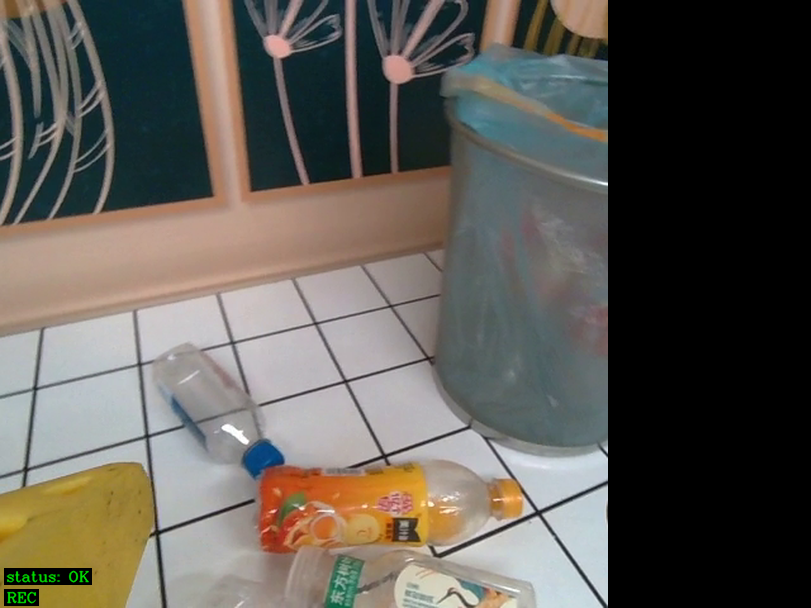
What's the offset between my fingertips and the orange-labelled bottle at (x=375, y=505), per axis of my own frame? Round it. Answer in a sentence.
In the tool frame, the orange-labelled bottle at (x=375, y=505) is offset from the fingertips by 0.00 m to the left, 0.22 m down and 0.19 m forward.
